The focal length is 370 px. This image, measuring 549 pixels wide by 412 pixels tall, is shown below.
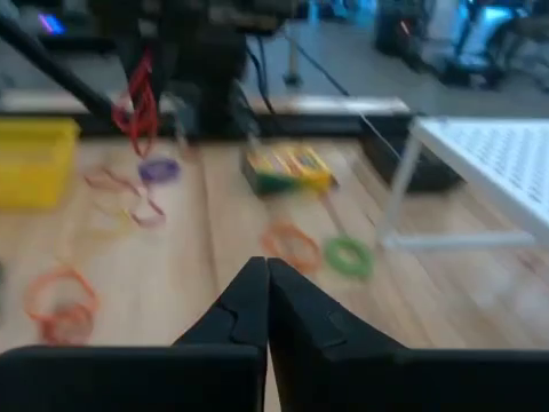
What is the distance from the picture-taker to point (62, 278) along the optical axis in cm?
31.0

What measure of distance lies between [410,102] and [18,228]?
3.342m

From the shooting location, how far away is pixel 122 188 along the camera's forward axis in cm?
43.3

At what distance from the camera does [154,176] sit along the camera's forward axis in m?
0.454

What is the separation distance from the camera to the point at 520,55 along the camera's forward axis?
3952mm

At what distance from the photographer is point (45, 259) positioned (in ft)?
1.066

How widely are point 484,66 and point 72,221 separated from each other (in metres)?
4.260

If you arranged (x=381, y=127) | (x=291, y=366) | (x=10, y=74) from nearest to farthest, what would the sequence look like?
(x=291, y=366) < (x=381, y=127) < (x=10, y=74)

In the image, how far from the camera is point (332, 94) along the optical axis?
3229 millimetres

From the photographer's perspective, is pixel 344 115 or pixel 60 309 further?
pixel 344 115

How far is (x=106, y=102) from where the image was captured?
1.690ft

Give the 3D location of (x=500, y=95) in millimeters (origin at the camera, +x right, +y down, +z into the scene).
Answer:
(2082, -1024, 3662)

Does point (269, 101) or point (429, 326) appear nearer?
point (429, 326)

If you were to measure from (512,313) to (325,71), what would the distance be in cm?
368.1

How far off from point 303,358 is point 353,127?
1.932 ft

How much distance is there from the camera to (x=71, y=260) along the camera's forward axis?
0.328m

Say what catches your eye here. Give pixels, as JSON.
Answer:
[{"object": "band", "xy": [138, 115]}]

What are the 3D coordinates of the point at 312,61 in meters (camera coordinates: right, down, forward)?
(0.397, -1.542, 4.019)
